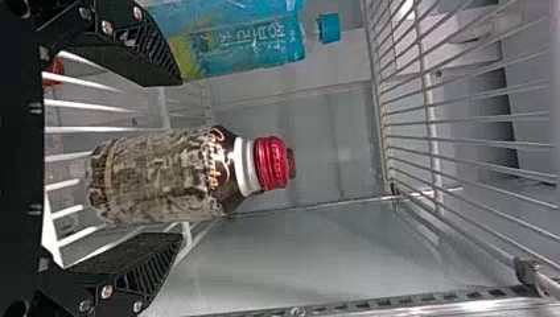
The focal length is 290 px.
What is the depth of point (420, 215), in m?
0.36
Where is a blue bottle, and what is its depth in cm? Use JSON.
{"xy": [242, 42], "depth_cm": 31.2}
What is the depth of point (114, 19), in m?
0.12
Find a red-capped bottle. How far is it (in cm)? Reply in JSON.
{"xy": [157, 175], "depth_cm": 18.0}
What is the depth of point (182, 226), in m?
0.33
